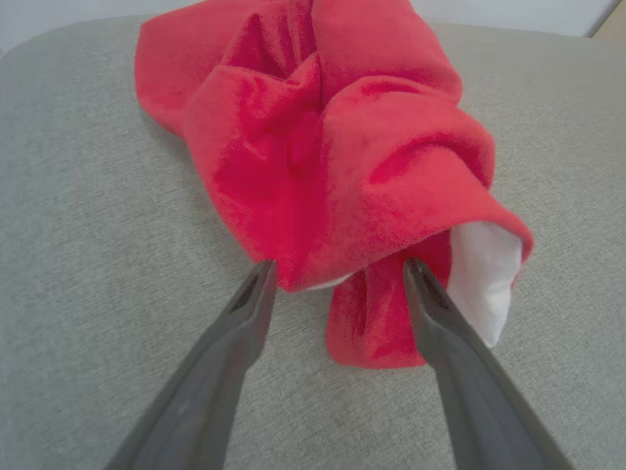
The surface at (552,88) is how far from the surface at (49,50)?
0.425 meters
Out of the surface at (113,108) and the surface at (141,266), which is closer in?
the surface at (141,266)
Identify the one closer to the camera: the surface at (19,320) or the surface at (552,88).
the surface at (19,320)
At what distance from the camera does the surface at (547,217) appear?
0.207 meters
